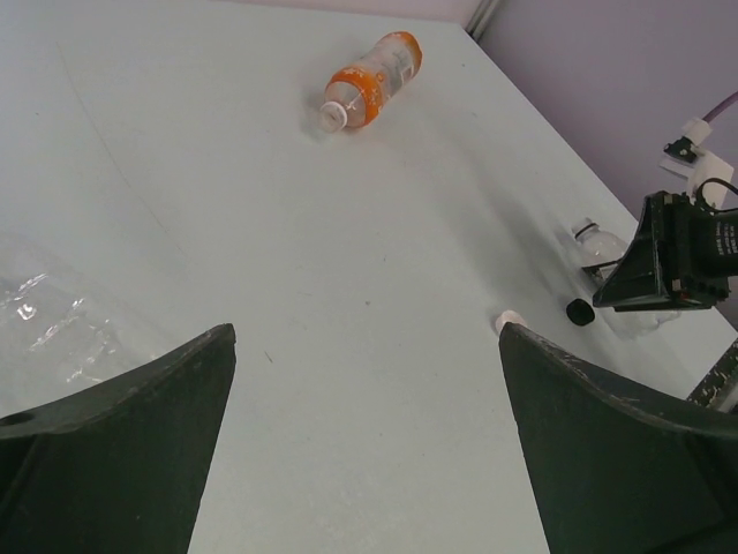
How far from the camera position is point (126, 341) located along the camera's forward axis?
0.305 metres

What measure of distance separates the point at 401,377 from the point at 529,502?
142 mm

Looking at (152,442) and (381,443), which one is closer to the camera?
(152,442)

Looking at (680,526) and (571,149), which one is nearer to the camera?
(680,526)

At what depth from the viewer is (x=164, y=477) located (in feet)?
0.325

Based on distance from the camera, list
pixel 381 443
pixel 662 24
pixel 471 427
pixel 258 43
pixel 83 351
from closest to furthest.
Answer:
pixel 83 351 < pixel 381 443 < pixel 471 427 < pixel 258 43 < pixel 662 24

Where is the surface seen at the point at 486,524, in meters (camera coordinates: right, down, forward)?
(0.085, 0.183, 0.335)

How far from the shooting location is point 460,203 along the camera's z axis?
1.765 ft

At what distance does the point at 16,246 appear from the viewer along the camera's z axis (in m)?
0.310

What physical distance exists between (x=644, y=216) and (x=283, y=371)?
36.7cm

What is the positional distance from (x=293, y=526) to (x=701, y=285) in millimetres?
395

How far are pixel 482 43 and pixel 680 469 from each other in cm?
98.3

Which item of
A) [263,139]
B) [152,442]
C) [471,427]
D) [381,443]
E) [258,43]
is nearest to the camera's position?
[152,442]

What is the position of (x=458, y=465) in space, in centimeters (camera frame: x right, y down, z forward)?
(6.7, 14.5, 35.2)

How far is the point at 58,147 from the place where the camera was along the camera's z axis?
365 millimetres

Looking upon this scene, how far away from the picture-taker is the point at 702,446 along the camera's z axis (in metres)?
0.059

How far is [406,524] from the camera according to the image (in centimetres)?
31.3

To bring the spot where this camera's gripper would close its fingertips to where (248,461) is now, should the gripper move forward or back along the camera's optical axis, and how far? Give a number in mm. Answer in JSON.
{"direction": "forward", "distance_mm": 145}

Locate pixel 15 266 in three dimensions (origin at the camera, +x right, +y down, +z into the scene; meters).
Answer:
(-0.242, -0.010, 0.302)

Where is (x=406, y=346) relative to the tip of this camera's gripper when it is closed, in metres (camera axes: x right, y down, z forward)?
(0.031, 0.040, 0.245)

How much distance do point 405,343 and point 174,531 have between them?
0.302 metres

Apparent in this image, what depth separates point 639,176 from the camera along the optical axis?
73.7 cm

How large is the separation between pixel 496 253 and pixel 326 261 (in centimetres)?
21.0

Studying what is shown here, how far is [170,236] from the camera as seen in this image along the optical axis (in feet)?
1.187

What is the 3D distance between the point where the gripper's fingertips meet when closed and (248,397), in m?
0.199

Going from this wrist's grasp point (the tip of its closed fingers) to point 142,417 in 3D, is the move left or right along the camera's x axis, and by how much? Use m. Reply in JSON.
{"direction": "left", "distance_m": 0.044}

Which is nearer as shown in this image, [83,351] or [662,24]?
[83,351]
